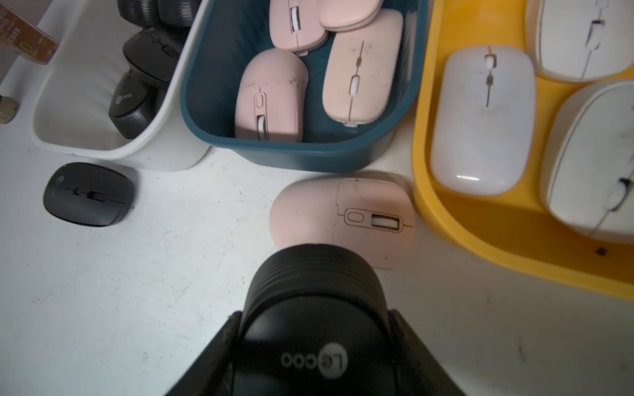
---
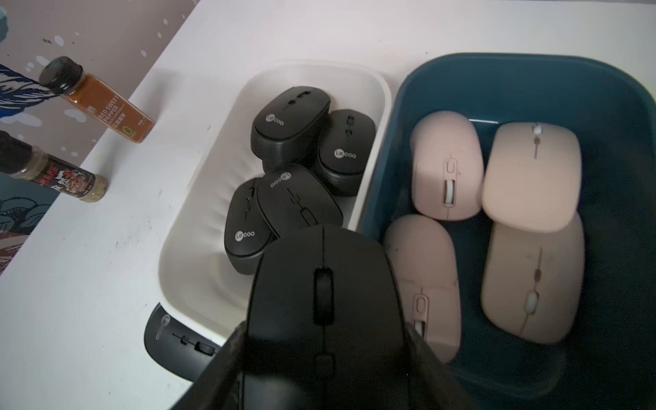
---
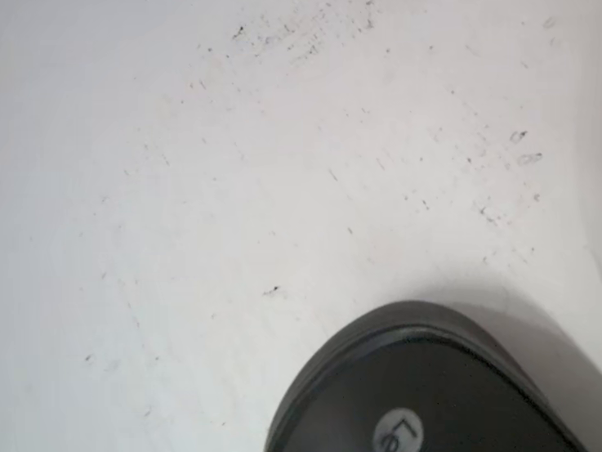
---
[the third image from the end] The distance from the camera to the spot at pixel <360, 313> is 7.1 cm.
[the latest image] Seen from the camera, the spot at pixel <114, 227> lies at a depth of 20.3 cm.
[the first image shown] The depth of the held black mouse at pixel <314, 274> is 7.7 cm.
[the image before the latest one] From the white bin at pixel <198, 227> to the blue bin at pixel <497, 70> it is 30.1 cm.
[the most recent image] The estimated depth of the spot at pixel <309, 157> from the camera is 17.6 cm.
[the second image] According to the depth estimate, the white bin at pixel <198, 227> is 22.7 cm from the camera.
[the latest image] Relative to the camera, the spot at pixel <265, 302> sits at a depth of 16.3 cm.
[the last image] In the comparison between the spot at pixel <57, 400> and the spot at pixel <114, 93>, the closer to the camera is the spot at pixel <57, 400>.
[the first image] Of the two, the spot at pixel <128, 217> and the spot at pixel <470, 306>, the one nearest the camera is the spot at pixel <470, 306>.
